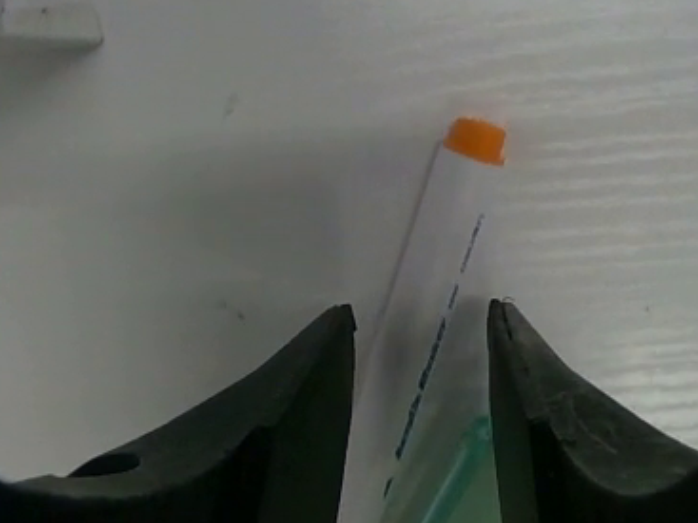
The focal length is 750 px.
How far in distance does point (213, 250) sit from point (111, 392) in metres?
0.039

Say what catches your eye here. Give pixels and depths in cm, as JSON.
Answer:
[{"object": "pen", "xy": [415, 333], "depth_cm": 16.0}]

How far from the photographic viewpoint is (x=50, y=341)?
0.167m

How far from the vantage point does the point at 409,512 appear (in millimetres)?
168

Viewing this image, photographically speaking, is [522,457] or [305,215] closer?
[522,457]

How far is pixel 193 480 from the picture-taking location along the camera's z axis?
70mm

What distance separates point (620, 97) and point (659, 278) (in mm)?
39

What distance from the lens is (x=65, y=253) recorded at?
0.533 ft

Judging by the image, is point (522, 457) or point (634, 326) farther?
point (634, 326)

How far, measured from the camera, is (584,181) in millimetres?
150

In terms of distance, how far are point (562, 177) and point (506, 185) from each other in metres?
0.011

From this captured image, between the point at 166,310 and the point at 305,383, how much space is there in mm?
66

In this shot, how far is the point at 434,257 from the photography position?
156mm

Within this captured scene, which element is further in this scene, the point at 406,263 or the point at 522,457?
the point at 406,263

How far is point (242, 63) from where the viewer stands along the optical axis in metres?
0.150

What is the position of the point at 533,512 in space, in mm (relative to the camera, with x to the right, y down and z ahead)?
(16, 22, 65)

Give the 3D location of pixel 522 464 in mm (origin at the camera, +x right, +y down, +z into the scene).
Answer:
(17, 20, 74)

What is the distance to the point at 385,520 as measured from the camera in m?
0.169
